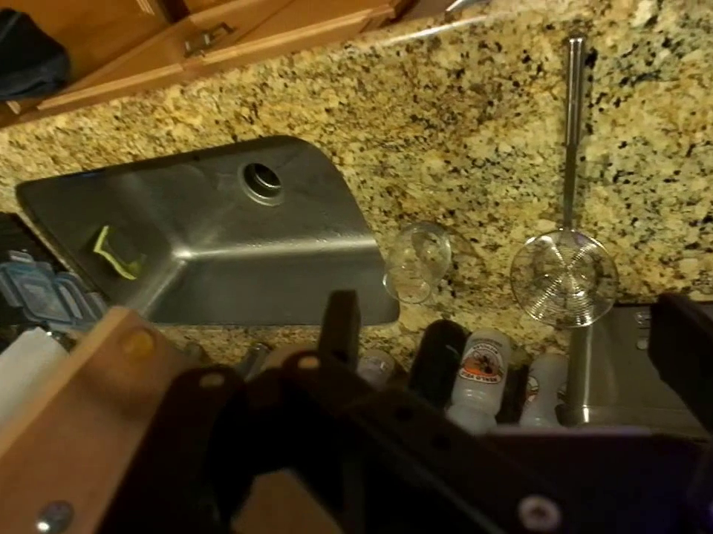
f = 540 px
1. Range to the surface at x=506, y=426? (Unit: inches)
Looks like 31.5 in.
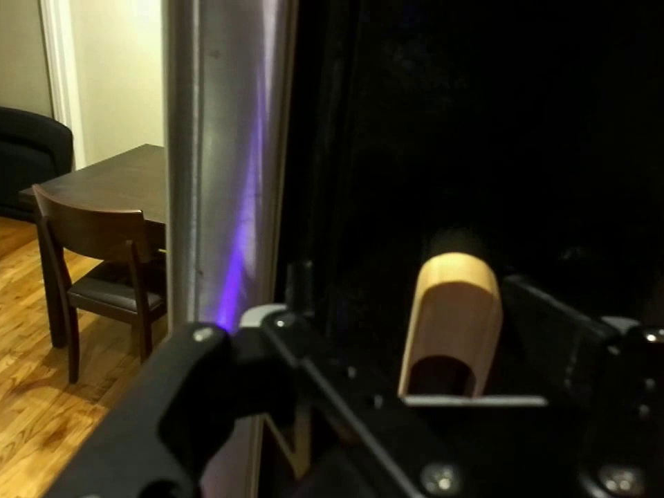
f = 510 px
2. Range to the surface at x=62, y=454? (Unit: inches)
Looks like 70.3 in.
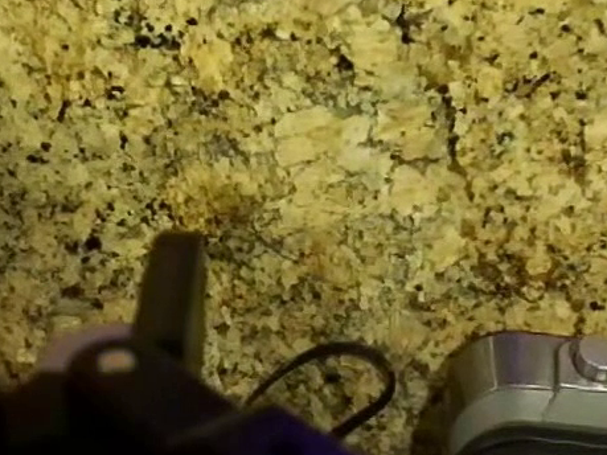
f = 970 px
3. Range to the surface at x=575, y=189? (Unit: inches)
Looks like 25.0 in.
